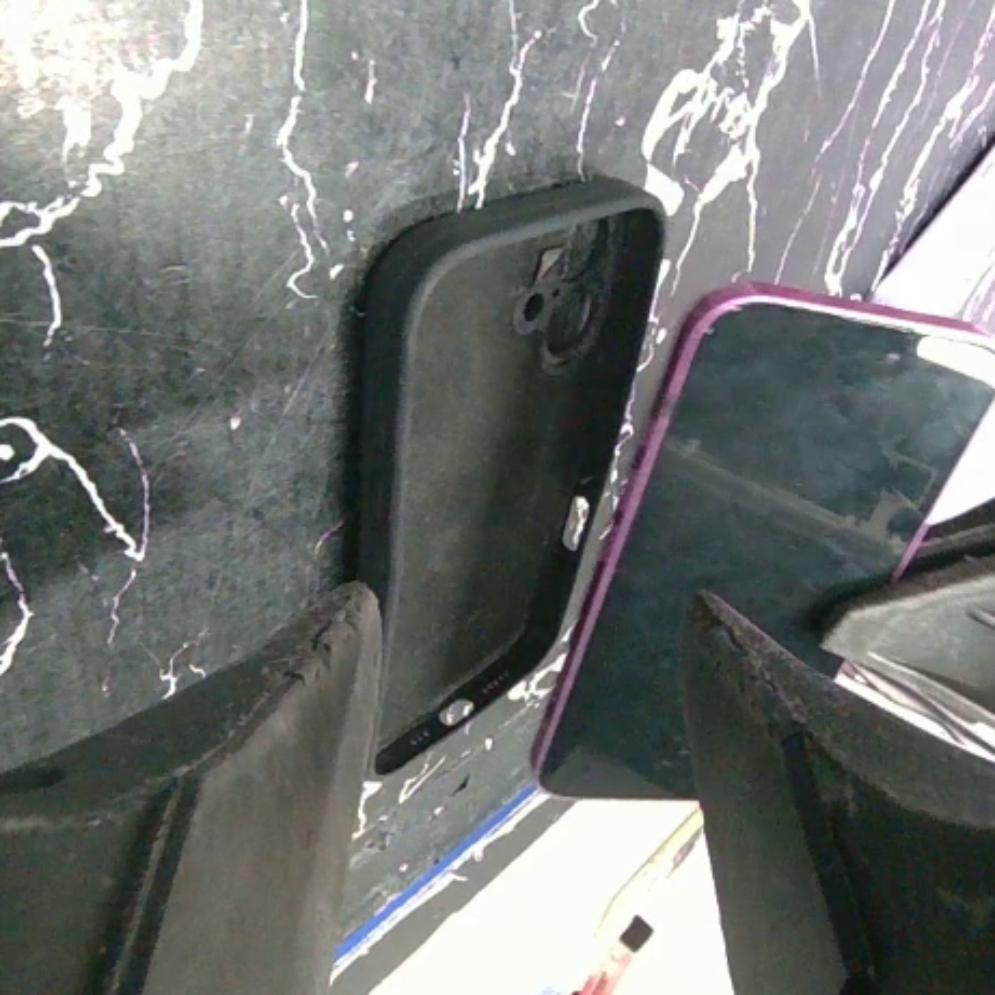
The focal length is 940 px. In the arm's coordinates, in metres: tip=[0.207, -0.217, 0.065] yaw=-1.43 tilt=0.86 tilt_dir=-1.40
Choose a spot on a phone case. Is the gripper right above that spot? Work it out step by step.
Phone case: pixel (508, 292)
Where the gripper would land: (321, 447)
Gap right in the picture ≈ 0.046 m
Gap up in the picture ≈ 0.012 m
Picture right, in the arm's axes = (cos(yaw), sin(yaw)) = (cos(-1.43), sin(-1.43)) = (0.140, -0.990)
Picture up, in the arm's axes = (-sin(yaw), cos(yaw)) = (0.990, 0.140)
Move = gap right × picture right + gap up × picture up = 0.046 × (0.140, -0.990) + 0.012 × (0.990, 0.140) = (0.018, -0.044) m
New position = tip + move = (0.207, -0.217) + (0.018, -0.044) = (0.225, -0.261) m
Length of the move = √(0.018² + (-0.044)²) = 0.048 m
Lined up (within 0.02 m)? 0.048 ≥ 0.02, so no
